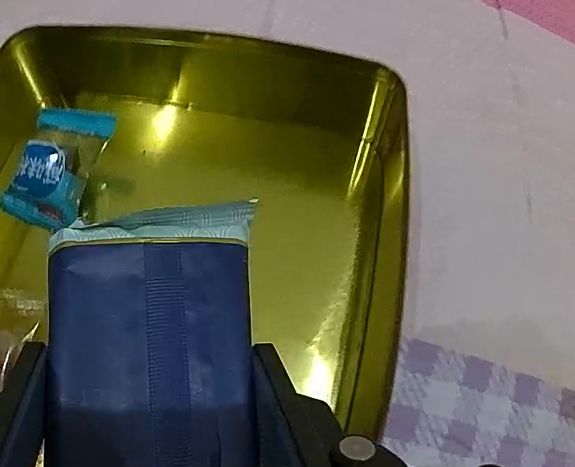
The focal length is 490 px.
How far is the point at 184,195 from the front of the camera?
201 millimetres

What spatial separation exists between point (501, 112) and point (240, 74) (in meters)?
0.146

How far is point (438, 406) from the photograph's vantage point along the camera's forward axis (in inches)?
6.67

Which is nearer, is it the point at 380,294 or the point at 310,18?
the point at 380,294

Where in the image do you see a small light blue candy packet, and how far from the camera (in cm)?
[49, 176], 17.5 cm

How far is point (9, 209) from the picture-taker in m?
0.185

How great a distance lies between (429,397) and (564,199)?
127mm

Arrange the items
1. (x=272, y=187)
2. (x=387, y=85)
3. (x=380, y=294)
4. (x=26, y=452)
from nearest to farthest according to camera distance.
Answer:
(x=26, y=452) → (x=380, y=294) → (x=387, y=85) → (x=272, y=187)

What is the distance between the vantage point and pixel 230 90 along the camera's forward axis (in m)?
0.209

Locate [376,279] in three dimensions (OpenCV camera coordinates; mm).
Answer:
(33, 16, 176)

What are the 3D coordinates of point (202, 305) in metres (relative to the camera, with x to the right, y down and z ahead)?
(-0.020, 0.017, 0.113)

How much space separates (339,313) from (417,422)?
0.168ft

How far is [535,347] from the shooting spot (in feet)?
0.603

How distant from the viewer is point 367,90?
191 mm

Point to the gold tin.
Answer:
[385,199]

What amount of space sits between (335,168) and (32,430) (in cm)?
16.4

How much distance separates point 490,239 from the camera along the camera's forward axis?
0.206 meters

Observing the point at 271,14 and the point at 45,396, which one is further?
the point at 271,14

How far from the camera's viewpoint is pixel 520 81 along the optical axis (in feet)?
0.851
